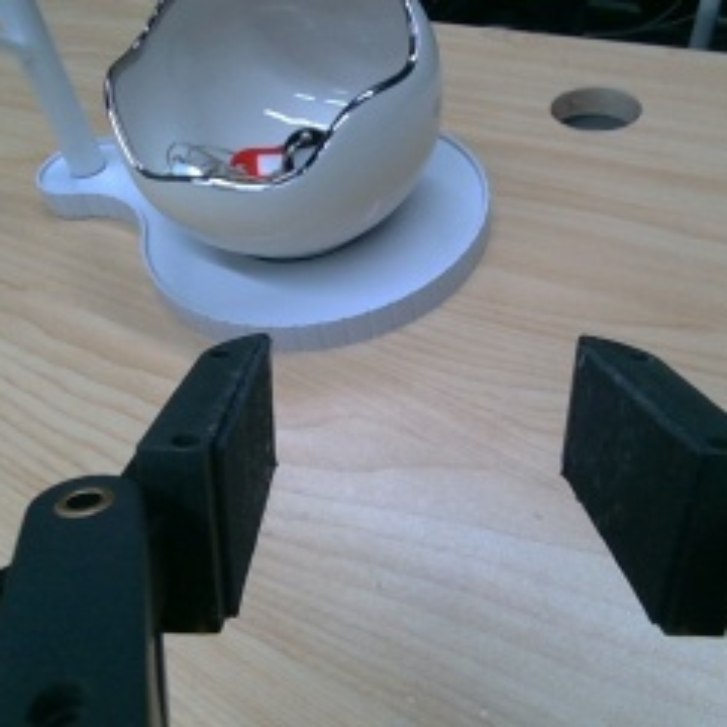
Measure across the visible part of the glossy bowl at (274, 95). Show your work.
Physical size ≈ 12.8 cm
Edge pixels: (113, 128), (437, 128)
Size in pixels = 437 - 113 = 324 px
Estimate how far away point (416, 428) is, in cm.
24.3
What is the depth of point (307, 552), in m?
0.216
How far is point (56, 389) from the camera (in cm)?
27.8
